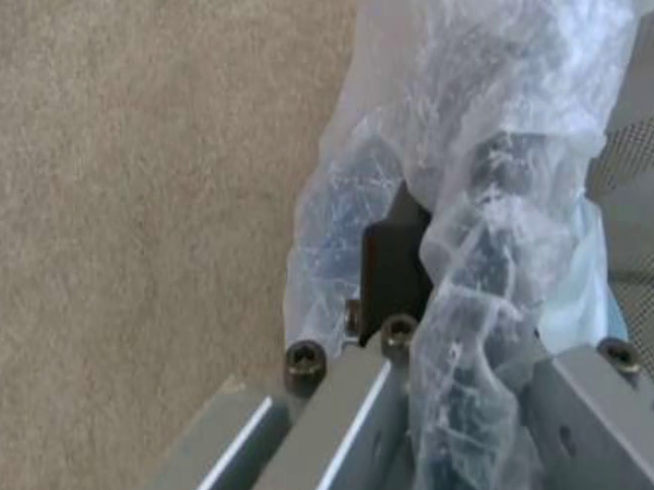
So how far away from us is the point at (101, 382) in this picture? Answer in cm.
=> about 36.4cm
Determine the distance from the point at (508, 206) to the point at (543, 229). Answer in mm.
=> about 8mm
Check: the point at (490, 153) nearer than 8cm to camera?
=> no
